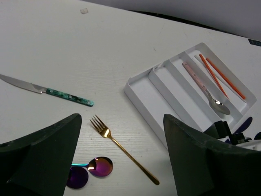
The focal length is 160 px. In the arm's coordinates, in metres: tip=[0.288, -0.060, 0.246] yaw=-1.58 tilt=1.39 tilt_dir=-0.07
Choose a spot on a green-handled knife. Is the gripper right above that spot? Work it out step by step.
Green-handled knife: pixel (44, 90)
Where the gripper would land: (95, 156)
Offset right in the picture: about -0.134 m
Offset up in the picture: about 0.144 m
Picture right, in the arm's axes = (cos(yaw), sin(yaw)) = (cos(-1.58), sin(-1.58)) = (-0.009, -1.000)
Picture up, in the arm's axes = (-sin(yaw), cos(yaw)) = (1.000, -0.009)
Move = offset right * picture right + offset up * picture up = -0.134 * (-0.009, -1.000) + 0.144 * (1.000, -0.009) = (0.145, 0.133) m
New position = tip + move = (0.288, -0.060) + (0.145, 0.133) = (0.433, 0.073) m
Length of the move = sqrt(0.145^2 + 0.133^2) = 0.197 m
Lined up (within 0.02 m)? 0.197 >= 0.02, so no
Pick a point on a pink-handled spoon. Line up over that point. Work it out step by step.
Pink-handled spoon: pixel (204, 87)
Where the gripper would land: (95, 156)
Offset right in the picture: about 0.316 m
Offset up in the picture: about 0.214 m
Picture right, in the arm's axes = (cos(yaw), sin(yaw)) = (cos(-1.58), sin(-1.58)) = (-0.009, -1.000)
Picture up, in the arm's axes = (-sin(yaw), cos(yaw)) = (1.000, -0.009)
Move = offset right * picture right + offset up * picture up = 0.316 * (-0.009, -1.000) + 0.214 * (1.000, -0.009) = (0.211, -0.318) m
New position = tip + move = (0.288, -0.060) + (0.211, -0.318) = (0.499, -0.378) m
Length of the move = sqrt(0.211^2 + (-0.318)^2) = 0.382 m
Lined up before moving (within 0.02 m)? 0.382 >= 0.02, so no
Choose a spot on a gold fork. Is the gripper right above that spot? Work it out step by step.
Gold fork: pixel (106, 133)
Where the gripper would land: (95, 156)
Offset right in the picture: about 0.021 m
Offset up in the picture: about 0.051 m
Picture right, in the arm's axes = (cos(yaw), sin(yaw)) = (cos(-1.58), sin(-1.58)) = (-0.009, -1.000)
Picture up, in the arm's axes = (-sin(yaw), cos(yaw)) = (1.000, -0.009)
Move = offset right * picture right + offset up * picture up = 0.021 * (-0.009, -1.000) + 0.051 * (1.000, -0.009) = (0.051, -0.021) m
New position = tip + move = (0.288, -0.060) + (0.051, -0.021) = (0.339, -0.081) m
Length of the move = sqrt(0.051^2 + (-0.021)^2) = 0.055 m
Lined up (within 0.02 m)? 0.055 >= 0.02, so no
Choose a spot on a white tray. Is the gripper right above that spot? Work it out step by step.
White tray: pixel (140, 92)
Where the gripper would land: (95, 156)
Offset right in the picture: about 0.107 m
Offset up in the picture: about 0.174 m
Picture right, in the arm's axes = (cos(yaw), sin(yaw)) = (cos(-1.58), sin(-1.58)) = (-0.009, -1.000)
Picture up, in the arm's axes = (-sin(yaw), cos(yaw)) = (1.000, -0.009)
Move = offset right * picture right + offset up * picture up = 0.107 * (-0.009, -1.000) + 0.174 * (1.000, -0.009) = (0.173, -0.109) m
New position = tip + move = (0.288, -0.060) + (0.173, -0.109) = (0.461, -0.169) m
Length of the move = sqrt(0.173^2 + (-0.109)^2) = 0.204 m
Lined up (within 0.02 m)? 0.204 >= 0.02, so no
